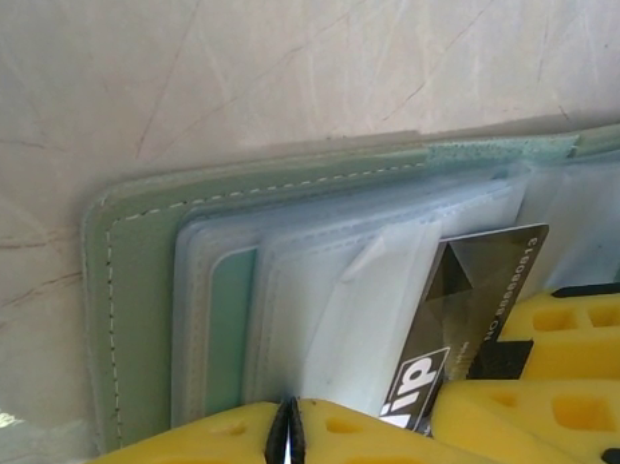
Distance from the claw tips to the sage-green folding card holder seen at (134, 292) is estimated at 3.9 centimetres.
